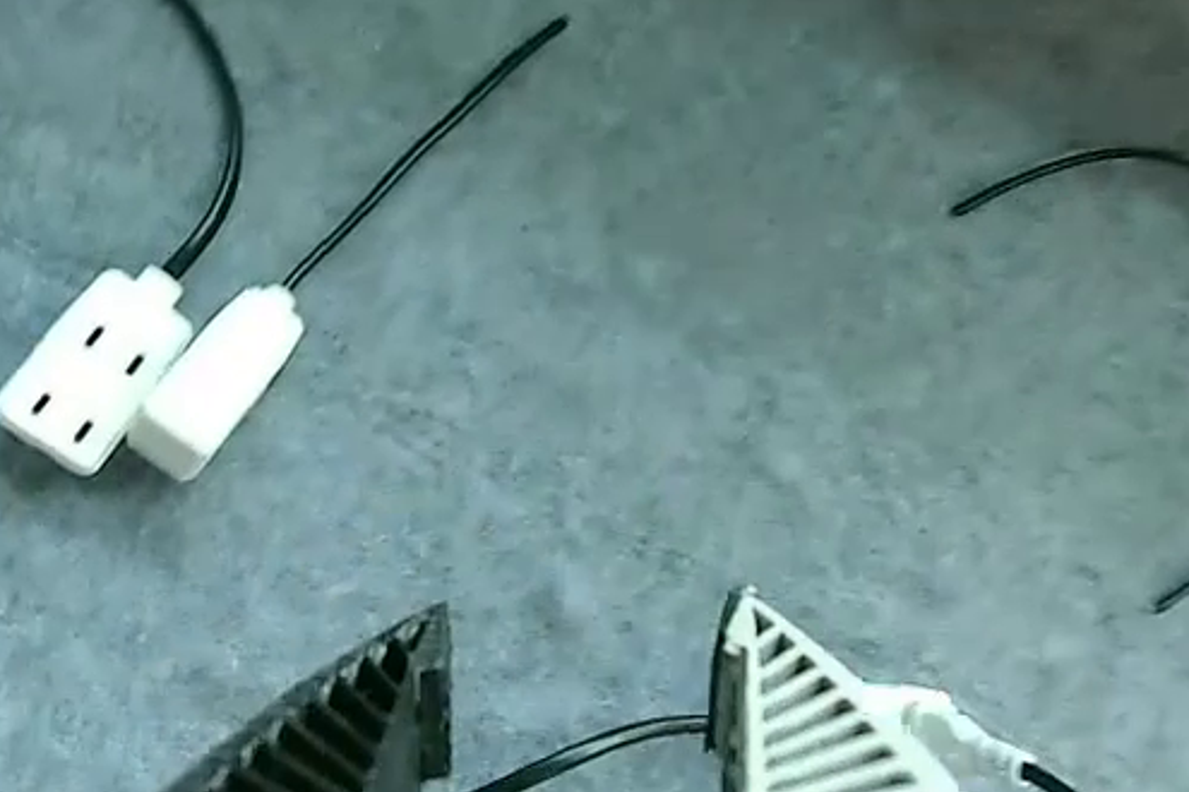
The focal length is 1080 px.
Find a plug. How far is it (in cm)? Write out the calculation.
Position in the image: (70, 402)
Edge pixels: (35, 448), (166, 273)
Apparent span = √((166 - 35)² + (448 - 273)²) = 219 px
Real span ≈ 5.6 cm
Distance = focal length · real span / apparent span = 1080 · 5.6 / 219 = 27.6 cm
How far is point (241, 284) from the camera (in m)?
0.307
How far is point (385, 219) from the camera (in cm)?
31.9
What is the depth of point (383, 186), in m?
0.317
